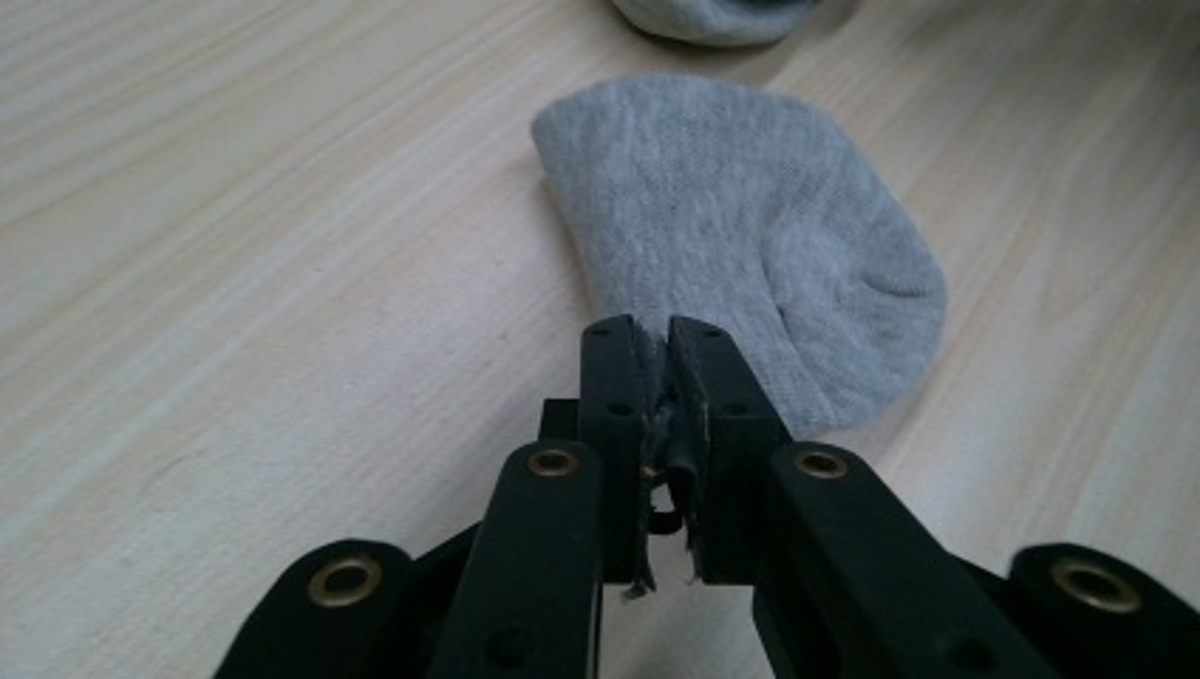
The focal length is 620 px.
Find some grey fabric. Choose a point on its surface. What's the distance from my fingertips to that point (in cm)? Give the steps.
Where the fingertips would meet: at (655, 374), depth ≈ 11.2 cm
Grey fabric: at (742, 233), depth ≈ 11.0 cm
Forward = object depth - fingertip depth = 11.0 - 11.2 = -0.2 cm
Right of the fingertips ≈ 1.5 cm
Down from the fingertips ≈ -2.6 cm
Straight-line distance = √(forward² + right² + down²) = √((-0.2)² + 1.5² + (-2.6)²) = 3.0 cm
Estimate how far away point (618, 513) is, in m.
0.07
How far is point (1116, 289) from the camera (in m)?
0.15
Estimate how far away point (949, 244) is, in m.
0.15
